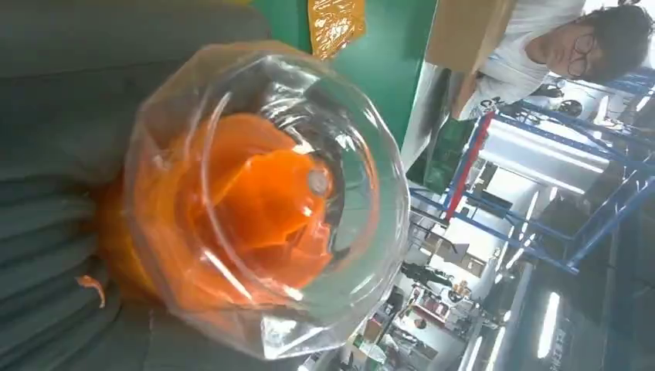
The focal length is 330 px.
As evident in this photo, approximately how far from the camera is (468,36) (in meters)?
0.764

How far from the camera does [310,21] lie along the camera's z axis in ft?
1.309

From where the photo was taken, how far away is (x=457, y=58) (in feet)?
2.652

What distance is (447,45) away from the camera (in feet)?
2.636
